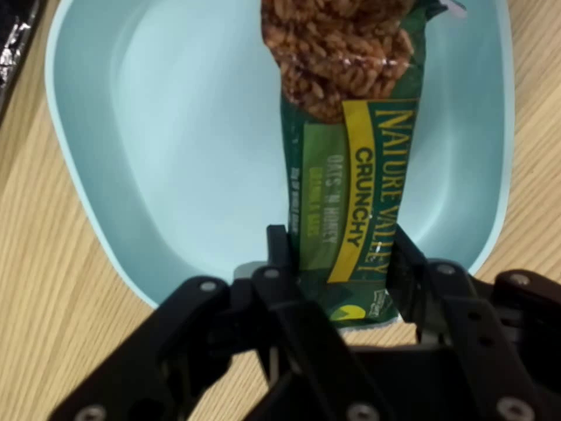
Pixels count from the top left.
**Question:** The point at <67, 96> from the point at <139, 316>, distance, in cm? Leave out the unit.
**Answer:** 14.3

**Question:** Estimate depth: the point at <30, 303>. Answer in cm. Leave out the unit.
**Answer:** 26.6

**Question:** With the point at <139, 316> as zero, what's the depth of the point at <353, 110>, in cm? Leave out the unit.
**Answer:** -14.2

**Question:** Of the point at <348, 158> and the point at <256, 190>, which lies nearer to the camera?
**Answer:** point at <348, 158>

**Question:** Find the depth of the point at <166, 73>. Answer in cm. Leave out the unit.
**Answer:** 19.7

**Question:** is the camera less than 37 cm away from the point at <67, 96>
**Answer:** yes

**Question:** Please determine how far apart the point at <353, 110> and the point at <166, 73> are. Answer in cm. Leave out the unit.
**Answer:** 11.2

